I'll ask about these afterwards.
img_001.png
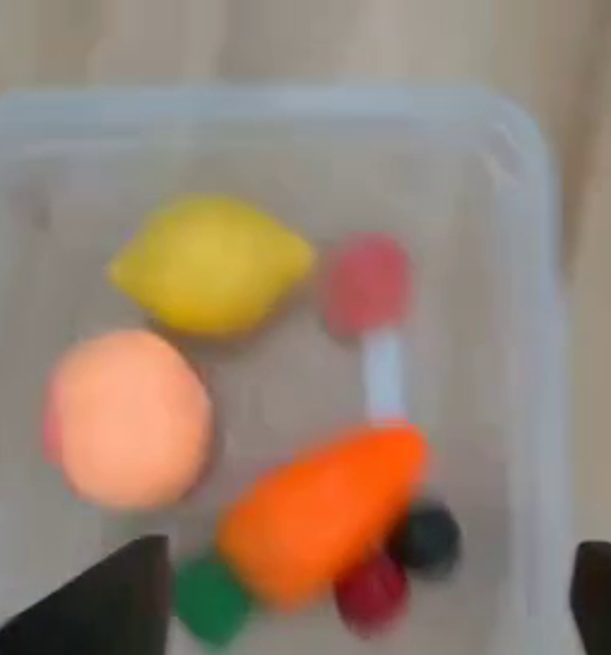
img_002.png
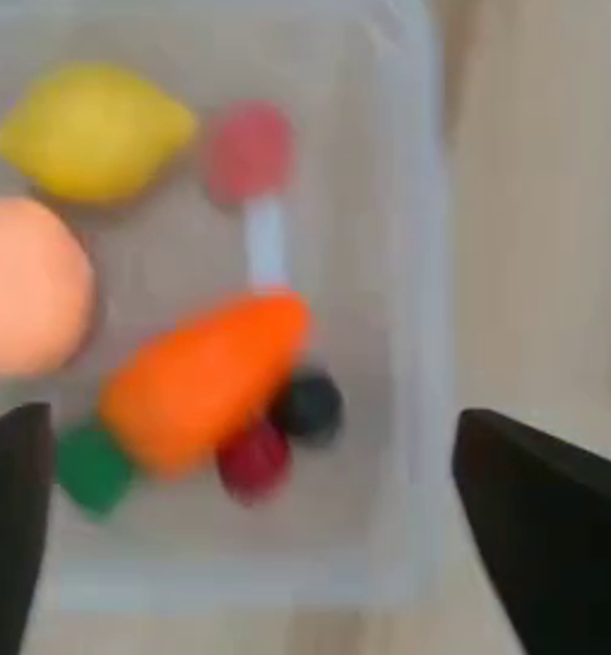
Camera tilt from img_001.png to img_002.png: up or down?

Down.

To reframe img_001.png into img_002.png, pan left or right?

Right.

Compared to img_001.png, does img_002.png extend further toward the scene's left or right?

Right.

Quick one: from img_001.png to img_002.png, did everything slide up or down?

Up.

